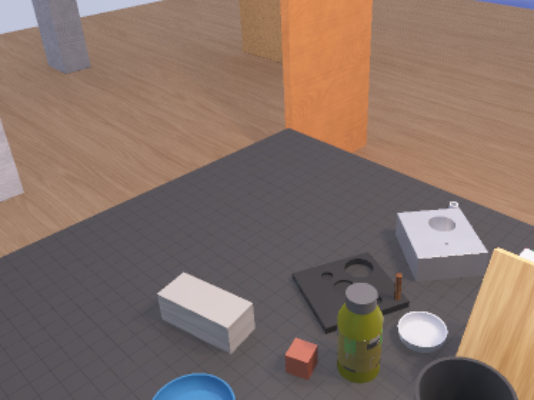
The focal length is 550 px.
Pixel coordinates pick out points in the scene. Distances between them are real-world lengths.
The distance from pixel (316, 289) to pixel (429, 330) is 13.8cm.
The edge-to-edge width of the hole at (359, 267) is 3.6cm.
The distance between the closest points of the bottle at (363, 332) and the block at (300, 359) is 2.0cm.
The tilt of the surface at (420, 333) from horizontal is 0°.
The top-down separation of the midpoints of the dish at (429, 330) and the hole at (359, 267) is 12.4cm.
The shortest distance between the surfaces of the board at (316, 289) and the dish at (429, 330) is 2.0cm.
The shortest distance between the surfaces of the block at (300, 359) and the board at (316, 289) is 3.9cm.
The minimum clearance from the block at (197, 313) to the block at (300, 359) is 6.0cm.
